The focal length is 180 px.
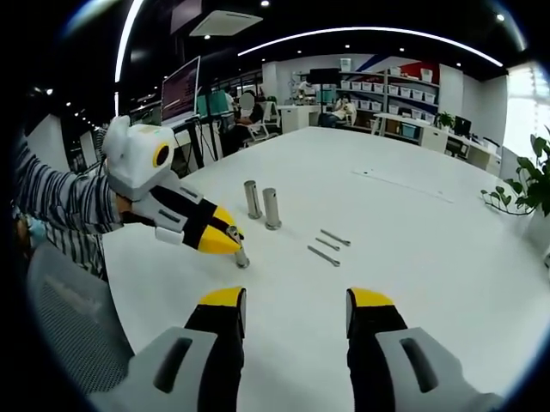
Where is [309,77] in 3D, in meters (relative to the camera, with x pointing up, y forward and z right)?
(2.793, 3.080, 0.498)

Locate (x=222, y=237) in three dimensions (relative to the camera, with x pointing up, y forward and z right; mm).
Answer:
(-29, 184, -68)

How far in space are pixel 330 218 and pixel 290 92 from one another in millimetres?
6039

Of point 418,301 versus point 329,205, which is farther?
point 329,205

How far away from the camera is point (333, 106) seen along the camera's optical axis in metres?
3.780

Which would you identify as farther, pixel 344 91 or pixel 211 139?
pixel 344 91

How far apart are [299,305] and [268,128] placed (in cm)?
374.8

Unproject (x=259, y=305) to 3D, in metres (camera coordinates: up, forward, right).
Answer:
(-0.107, 0.181, -0.030)

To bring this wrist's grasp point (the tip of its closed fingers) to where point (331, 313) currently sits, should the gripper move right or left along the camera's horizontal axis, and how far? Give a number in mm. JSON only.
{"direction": "right", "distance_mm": 44}

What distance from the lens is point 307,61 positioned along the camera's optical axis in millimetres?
4282

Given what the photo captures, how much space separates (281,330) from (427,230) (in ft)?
0.939

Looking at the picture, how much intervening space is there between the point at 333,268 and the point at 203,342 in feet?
0.631

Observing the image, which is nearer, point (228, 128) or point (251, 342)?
point (251, 342)

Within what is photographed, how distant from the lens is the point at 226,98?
58.98 inches

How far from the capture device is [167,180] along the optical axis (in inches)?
7.30

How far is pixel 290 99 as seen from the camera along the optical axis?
4.927 meters

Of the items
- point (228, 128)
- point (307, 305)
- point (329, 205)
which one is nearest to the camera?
point (307, 305)

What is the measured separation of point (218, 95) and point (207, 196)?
160.2 centimetres

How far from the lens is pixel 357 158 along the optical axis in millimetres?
545

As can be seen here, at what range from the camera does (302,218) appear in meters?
0.307

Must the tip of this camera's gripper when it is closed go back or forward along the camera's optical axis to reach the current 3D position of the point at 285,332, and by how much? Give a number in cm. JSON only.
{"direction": "forward", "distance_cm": 2.8}

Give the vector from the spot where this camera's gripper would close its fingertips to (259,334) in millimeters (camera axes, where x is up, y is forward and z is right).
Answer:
(-65, 27, -31)

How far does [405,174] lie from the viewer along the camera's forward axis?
439mm

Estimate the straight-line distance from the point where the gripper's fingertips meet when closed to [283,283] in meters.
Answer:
0.084

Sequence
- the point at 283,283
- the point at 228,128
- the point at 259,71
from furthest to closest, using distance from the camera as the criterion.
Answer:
the point at 259,71
the point at 228,128
the point at 283,283

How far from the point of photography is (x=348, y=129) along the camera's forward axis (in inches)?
160.89

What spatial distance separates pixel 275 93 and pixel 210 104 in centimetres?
457.0
